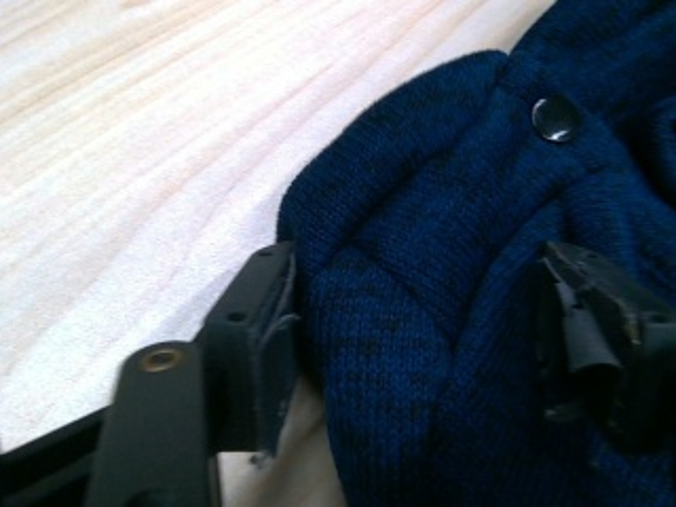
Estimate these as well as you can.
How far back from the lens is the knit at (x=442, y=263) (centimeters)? Approximately 9.1 centimeters
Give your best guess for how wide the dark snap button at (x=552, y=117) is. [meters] Approximately 0.011 meters
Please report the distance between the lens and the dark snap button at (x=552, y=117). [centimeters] Approximately 10.4 centimeters
